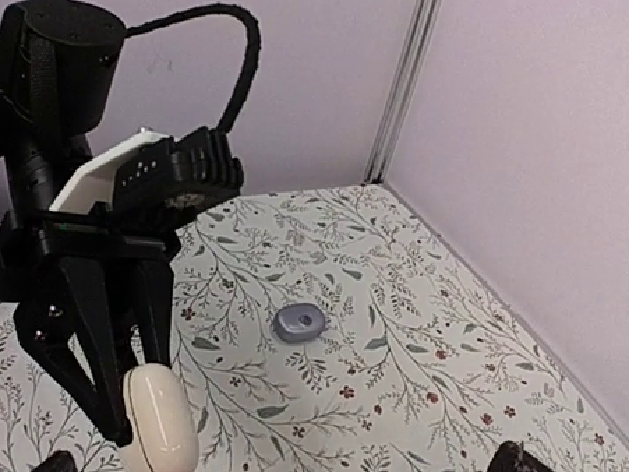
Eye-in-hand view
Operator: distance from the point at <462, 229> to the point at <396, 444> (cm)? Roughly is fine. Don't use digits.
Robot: Forty-four centimetres.
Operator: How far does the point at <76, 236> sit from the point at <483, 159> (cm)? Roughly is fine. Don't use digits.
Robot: Sixty-eight centimetres.
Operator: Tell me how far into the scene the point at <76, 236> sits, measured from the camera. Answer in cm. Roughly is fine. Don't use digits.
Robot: Twenty centimetres.
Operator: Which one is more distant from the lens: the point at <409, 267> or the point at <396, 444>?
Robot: The point at <409, 267>.
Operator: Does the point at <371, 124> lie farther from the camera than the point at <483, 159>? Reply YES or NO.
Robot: YES.
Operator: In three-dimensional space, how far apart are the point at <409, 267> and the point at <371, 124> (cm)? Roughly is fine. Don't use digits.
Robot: Thirty-two centimetres.
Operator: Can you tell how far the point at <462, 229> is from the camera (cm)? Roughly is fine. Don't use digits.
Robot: Eighty centimetres.
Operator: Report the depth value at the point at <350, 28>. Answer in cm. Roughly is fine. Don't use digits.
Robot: Seventy-five centimetres.
